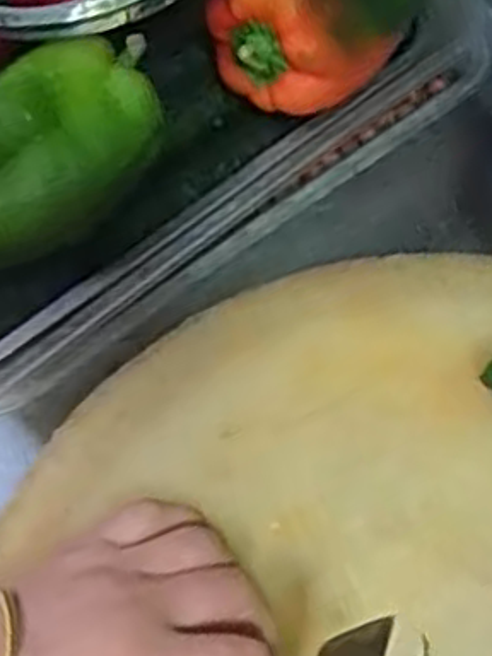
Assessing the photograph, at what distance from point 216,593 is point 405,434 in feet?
0.383

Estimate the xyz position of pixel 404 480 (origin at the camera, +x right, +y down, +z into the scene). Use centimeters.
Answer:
(6.9, 6.6, 42.8)

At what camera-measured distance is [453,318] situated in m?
0.448

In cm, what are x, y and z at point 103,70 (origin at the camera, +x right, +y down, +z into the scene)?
(-6.3, -11.5, 43.3)

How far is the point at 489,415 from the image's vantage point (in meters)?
0.433

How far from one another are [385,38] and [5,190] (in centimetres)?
19.8

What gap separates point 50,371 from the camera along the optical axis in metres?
0.457

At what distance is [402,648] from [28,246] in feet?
0.774

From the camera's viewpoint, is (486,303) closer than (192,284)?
Yes

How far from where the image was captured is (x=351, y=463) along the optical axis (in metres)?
0.432

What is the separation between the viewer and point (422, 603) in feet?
1.352

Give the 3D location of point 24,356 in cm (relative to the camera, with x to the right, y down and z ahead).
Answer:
(-9.6, 1.2, 43.1)

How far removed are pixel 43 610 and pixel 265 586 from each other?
0.098 meters

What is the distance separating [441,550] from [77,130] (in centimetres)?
23.6

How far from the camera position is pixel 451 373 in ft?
1.441

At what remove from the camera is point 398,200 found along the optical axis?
562 mm

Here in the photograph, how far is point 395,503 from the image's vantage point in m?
0.425

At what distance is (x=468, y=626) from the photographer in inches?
16.08

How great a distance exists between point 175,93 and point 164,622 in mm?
282
